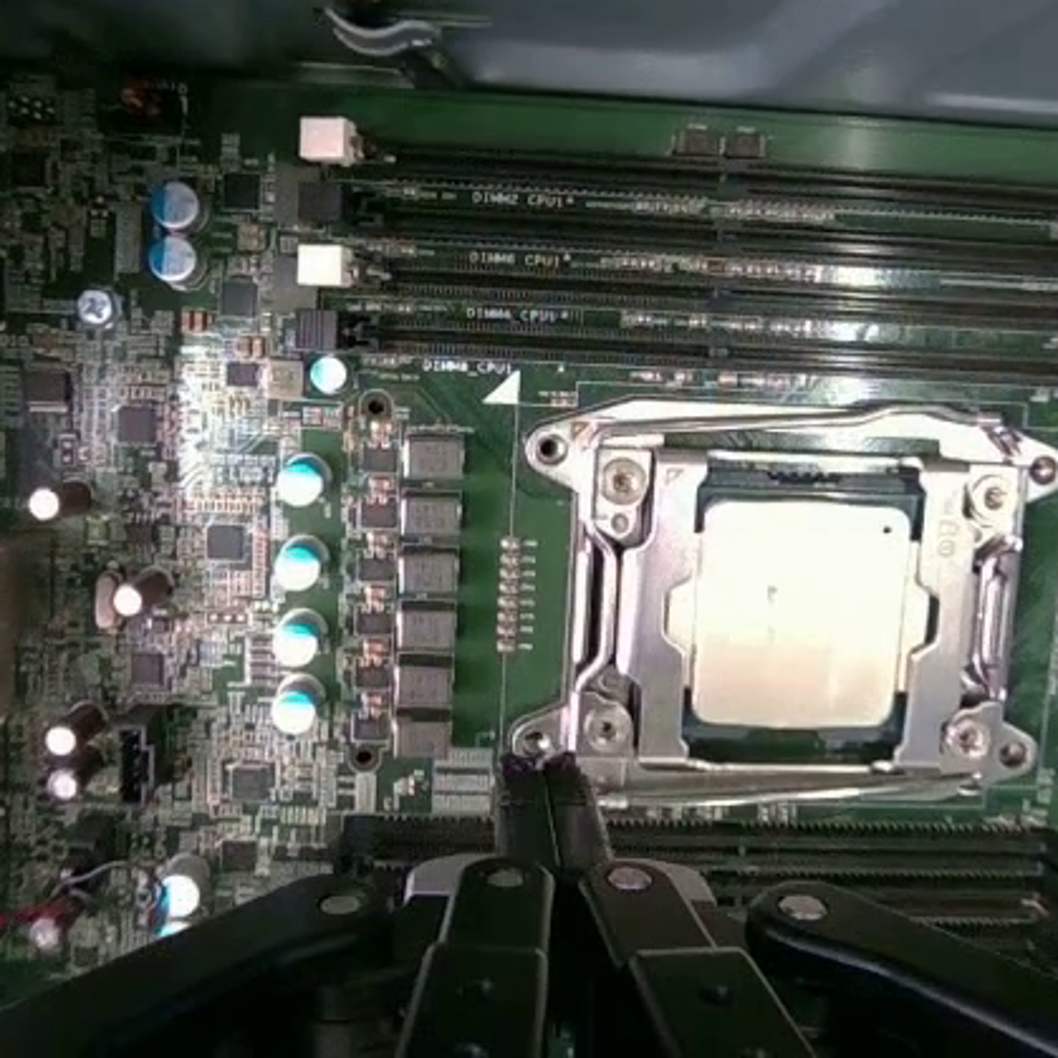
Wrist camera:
Query: For the cpu at <804, 612>, is its width over 8 cm?
Result: no
Query: From this vantage point, how far off is the cpu at <804, 612>?
Result: 18.5 cm
